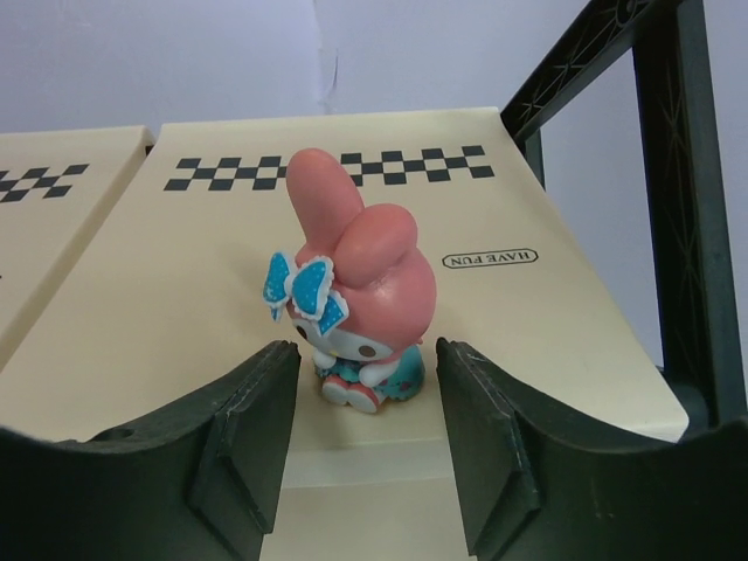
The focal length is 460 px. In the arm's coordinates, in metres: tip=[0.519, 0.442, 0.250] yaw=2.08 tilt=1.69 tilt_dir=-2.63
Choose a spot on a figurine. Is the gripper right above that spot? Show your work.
Figurine: at (357, 291)
Spot straight below the gripper: (362, 336)
Gap right in the picture ≈ 0.000 m
Gap up in the picture ≈ -0.015 m, after correcting for the viewing angle (in raw pixels, the point is above the landing spot)
Picture right, in the arm's axes = (cos(yaw), sin(yaw)) = (cos(2.08), sin(2.08)) = (-0.487, 0.873)
Picture up, in the arm's axes = (-sin(yaw), cos(yaw)) = (-0.873, -0.487)
Move = gap right · picture right + gap up · picture up = 0.000 · (-0.487, 0.873) + (-0.015) · (-0.873, -0.487) = (0.013, 0.007) m
New position = tip + move = (0.519, 0.442) + (0.013, 0.007) = (0.532, 0.449) m
Length of the move = √(0.013² + 0.007²) = 0.015 m
Lined up (within 0.02 m)? 0.015 < 0.02, so yes
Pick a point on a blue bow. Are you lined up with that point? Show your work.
Blue bow: at (305, 285)
Spot straight below the gripper: (362, 336)
Gap right in the picture ≈ -0.012 m
Gap up in the picture ≈ -0.016 m, after correcting for the viewing angle (in raw pixels, the point is above the landing spot)
Picture right, in the arm's axes = (cos(yaw), sin(yaw)) = (cos(2.08), sin(2.08)) = (-0.487, 0.873)
Picture up, in the arm's axes = (-sin(yaw), cos(yaw)) = (-0.873, -0.487)
Move = gap right · picture right + gap up · picture up = -0.012 · (-0.487, 0.873) + (-0.016) · (-0.873, -0.487) = (0.020, -0.003) m
New position = tip + move = (0.519, 0.442) + (0.020, -0.003) = (0.539, 0.439) m
Length of the move = √(0.020² + (-0.003)²) = 0.02022 m
Lined up (within 0.02 m)? 0.02022 ≥ 0.02, so no
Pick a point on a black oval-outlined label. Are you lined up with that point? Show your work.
Black oval-outlined label: at (520, 256)
Spot straight below the gripper: (362, 336)
Gap right in the picture ≈ 0.069 m
Gap up in the picture ≈ 0.060 m
Picture right, in the arm's axes = (cos(yaw), sin(yaw)) = (cos(2.08), sin(2.08)) = (-0.487, 0.873)
Picture up, in the arm's axes = (-sin(yaw), cos(yaw)) = (-0.873, -0.487)
Move = gap right · picture right + gap up · picture up = 0.069 · (-0.487, 0.873) + 0.060 · (-0.873, -0.487) = (-0.086, 0.031) m
New position = tip + move = (0.519, 0.442) + (-0.086, 0.031) = (0.433, 0.473) m
Length of the move = √((-0.086)² + 0.031²) = 0.091 m
Lined up (within 0.02 m)? 0.091 ≥ 0.02, so no
